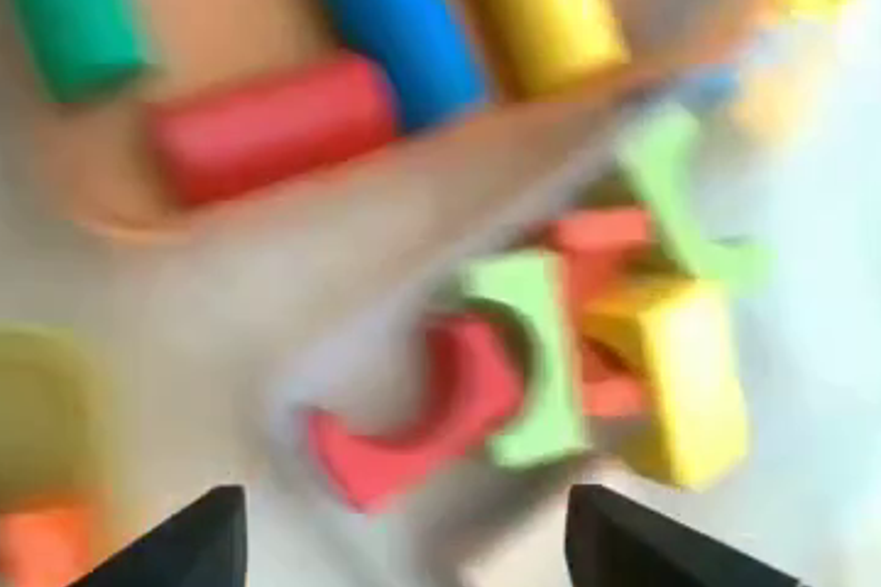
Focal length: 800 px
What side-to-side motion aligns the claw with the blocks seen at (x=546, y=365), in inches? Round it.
2 in right

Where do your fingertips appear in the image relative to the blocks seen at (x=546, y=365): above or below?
below

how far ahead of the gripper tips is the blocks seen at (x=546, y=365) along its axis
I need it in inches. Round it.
5 in

